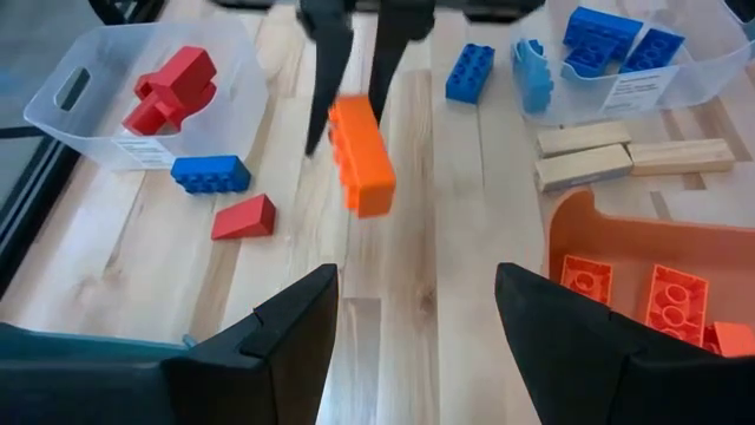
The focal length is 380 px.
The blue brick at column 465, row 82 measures 1.4 in across.
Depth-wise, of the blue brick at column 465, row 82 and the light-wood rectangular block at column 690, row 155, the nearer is the light-wood rectangular block.
